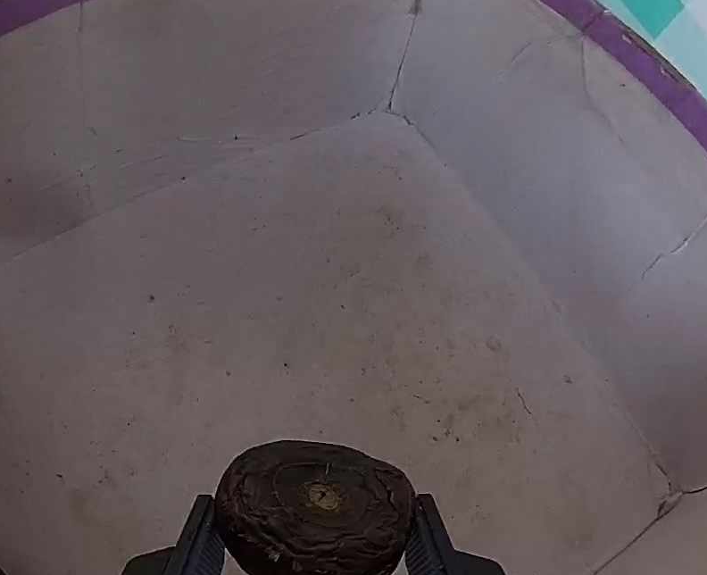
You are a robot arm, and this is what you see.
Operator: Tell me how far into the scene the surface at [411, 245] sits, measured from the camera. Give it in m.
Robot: Depth: 0.244 metres.
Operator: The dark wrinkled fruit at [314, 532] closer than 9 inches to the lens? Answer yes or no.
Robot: yes
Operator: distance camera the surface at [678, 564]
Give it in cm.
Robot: Close to 14.5 centimetres.
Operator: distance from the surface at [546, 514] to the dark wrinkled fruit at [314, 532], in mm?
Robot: Straight line: 132 millimetres.
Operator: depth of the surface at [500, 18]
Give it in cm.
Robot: 20.3 centimetres from the camera.
